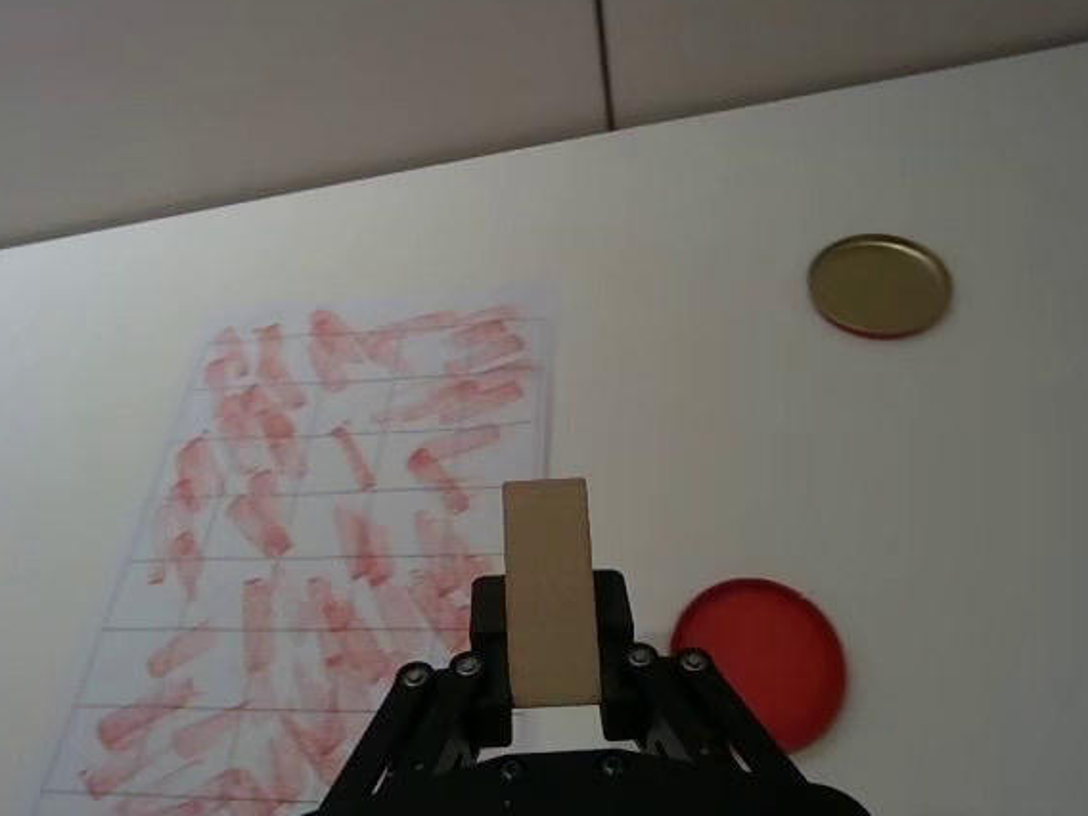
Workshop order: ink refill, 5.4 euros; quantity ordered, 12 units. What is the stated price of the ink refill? The stated price of the ink refill is 5.4 euros.
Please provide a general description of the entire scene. A black gripper holds a tan rectangular block above a white surface. To the left lies a sheet of paper with a ruled grid covered in reddish marks, while a round red lid or dish and a shallow gold-coloured lid rest to the right.
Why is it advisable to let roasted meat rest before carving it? Resting allows the meat to retain more of its juices when it is carved.
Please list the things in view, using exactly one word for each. Gripper, block, paper, dish, lid, table
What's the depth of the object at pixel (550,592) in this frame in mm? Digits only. 156
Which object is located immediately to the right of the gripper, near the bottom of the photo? A round red lid or shallow dish is located immediately to the right of the gripper.
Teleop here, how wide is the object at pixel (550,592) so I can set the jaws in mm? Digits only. 18
